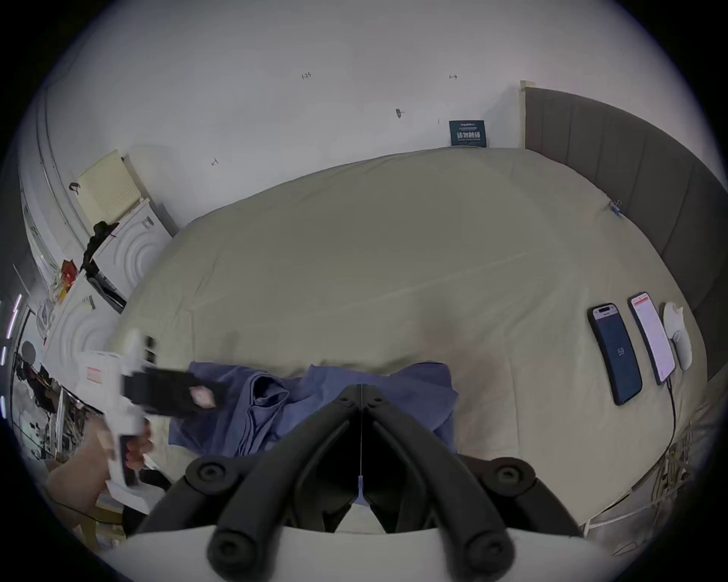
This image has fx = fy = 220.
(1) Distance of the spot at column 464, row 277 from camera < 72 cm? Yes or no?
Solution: yes
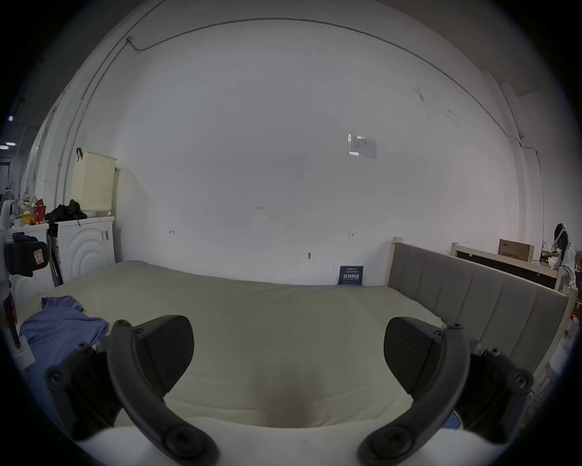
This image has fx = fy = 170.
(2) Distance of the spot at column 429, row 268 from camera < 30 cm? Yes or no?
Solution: no
